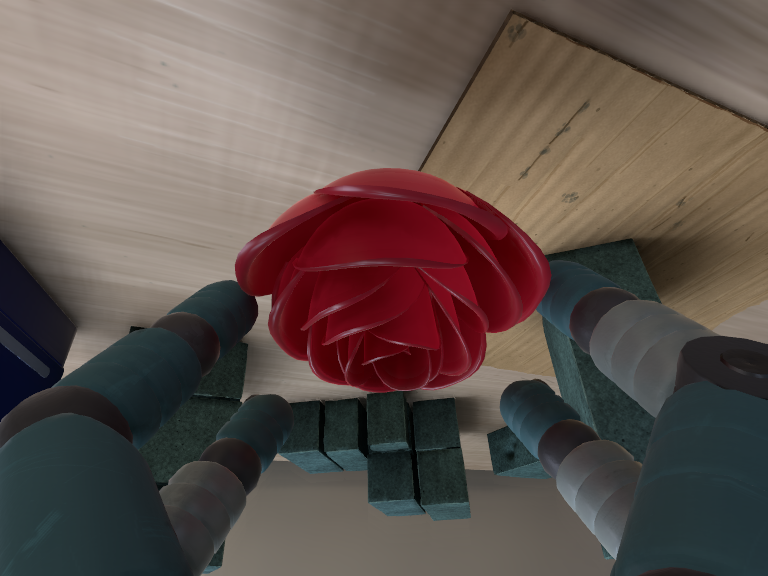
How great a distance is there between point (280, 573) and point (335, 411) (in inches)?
12.90

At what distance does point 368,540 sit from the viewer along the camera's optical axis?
638 millimetres

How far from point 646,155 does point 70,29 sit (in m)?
0.203

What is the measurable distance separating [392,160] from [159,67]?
0.085m

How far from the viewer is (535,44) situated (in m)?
0.138

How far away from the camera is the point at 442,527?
68.8cm

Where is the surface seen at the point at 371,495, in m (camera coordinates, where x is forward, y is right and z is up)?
(0.379, -0.011, -0.176)

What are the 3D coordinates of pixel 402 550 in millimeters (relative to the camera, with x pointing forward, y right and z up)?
(648, 27, -382)

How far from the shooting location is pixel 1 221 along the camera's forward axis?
0.197 m

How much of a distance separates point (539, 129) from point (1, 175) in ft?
0.685

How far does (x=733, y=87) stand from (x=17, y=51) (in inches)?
9.26

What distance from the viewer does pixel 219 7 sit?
0.420 feet

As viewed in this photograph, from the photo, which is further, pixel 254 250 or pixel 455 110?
pixel 455 110

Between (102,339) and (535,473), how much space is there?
444 millimetres

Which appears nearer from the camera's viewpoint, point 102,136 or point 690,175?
point 102,136

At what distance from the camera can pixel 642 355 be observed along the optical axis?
3.13 inches

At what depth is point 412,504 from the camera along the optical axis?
0.394 metres

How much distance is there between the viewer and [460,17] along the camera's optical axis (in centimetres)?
13.3

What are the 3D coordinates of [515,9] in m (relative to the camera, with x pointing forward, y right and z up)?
(0.132, 0.039, 0.082)

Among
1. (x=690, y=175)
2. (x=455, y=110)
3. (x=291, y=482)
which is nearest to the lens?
(x=455, y=110)

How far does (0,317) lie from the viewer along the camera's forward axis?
0.676 feet

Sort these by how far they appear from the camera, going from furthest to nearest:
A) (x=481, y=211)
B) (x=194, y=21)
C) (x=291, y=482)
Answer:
(x=291, y=482), (x=194, y=21), (x=481, y=211)

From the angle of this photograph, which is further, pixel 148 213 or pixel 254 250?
pixel 148 213
